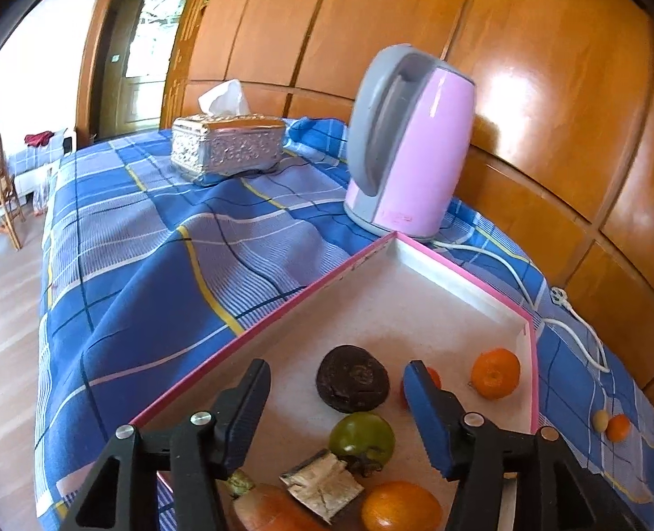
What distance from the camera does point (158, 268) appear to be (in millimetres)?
174

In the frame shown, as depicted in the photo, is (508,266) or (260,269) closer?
(260,269)

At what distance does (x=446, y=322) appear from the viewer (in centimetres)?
23.5

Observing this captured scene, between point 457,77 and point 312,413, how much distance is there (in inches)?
13.96

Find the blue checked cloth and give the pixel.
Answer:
[160, 267]

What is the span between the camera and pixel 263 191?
389mm

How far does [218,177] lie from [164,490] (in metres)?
0.40

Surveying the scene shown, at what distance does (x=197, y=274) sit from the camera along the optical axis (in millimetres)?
203

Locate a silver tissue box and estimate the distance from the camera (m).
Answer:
(227,148), 0.366 m

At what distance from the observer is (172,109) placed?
5.906ft

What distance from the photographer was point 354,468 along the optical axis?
97mm

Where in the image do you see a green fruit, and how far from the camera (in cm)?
(361, 439), 10.5 cm

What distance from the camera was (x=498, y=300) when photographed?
25.1 cm

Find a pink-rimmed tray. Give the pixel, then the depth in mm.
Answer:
(272,325), 159 mm

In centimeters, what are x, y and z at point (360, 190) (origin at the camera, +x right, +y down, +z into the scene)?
(4.2, -9.6, 34.1)

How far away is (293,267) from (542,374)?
29.3 centimetres

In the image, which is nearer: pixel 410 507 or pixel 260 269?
pixel 410 507

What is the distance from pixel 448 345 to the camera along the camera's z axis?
0.693ft

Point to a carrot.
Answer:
(281, 526)

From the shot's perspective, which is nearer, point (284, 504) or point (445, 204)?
point (284, 504)

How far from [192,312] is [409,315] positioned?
0.18 meters

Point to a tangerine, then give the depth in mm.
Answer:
(495,374), 160 mm

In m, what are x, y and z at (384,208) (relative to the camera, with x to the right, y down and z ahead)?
(0.070, -0.071, 0.329)
